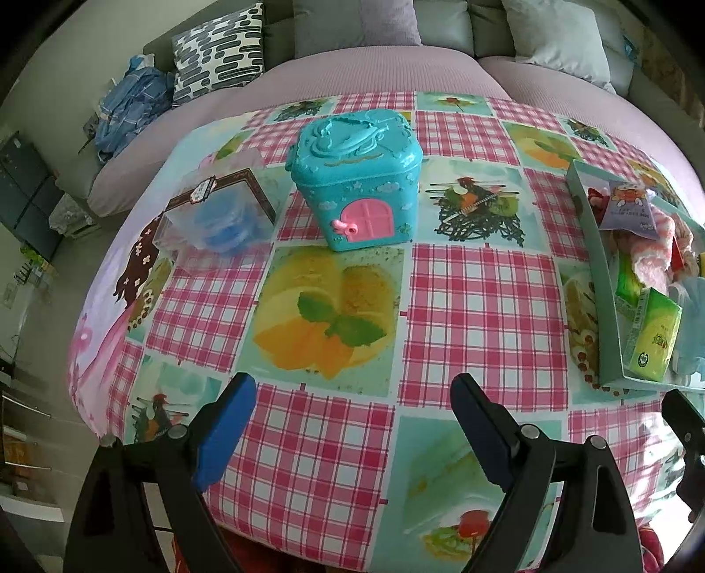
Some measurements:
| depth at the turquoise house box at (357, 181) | 14.4 centimeters |
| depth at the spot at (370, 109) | 32.5 centimeters |
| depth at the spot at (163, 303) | 23.4 centimeters |
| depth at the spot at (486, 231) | 20.1 centimeters |
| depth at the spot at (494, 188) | 22.0 centimeters |
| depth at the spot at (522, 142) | 24.8 centimeters |
